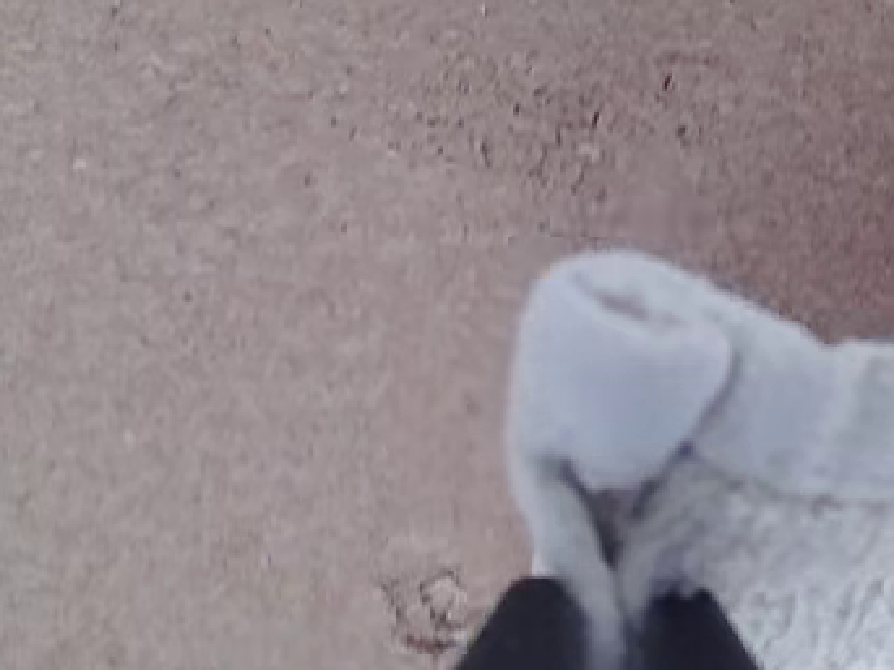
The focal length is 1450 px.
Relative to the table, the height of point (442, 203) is 0 mm.
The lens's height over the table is 192 mm.
